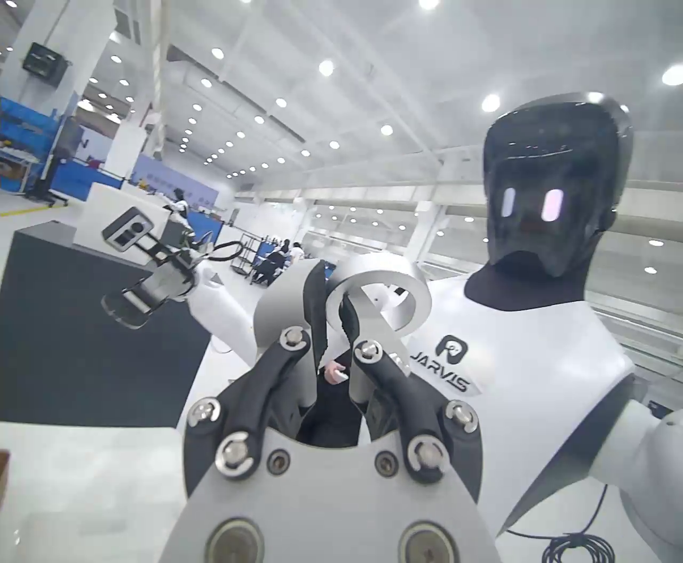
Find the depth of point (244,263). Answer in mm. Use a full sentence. The estimated depth of point (244,263) from the camera is 6462 mm.
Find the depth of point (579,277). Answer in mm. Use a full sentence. The estimated depth of point (579,277) from the camera is 317 mm.
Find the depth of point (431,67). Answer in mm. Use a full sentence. The estimated depth of point (431,67) from the camera is 3369 mm.
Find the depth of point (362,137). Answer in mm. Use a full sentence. The estimated depth of point (362,137) from the camera is 5406 mm.
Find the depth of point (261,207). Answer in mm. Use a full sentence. The estimated depth of point (261,207) from the camera is 7018 mm.
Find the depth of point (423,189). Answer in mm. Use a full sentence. The estimated depth of point (423,189) from the camera is 5798 mm.
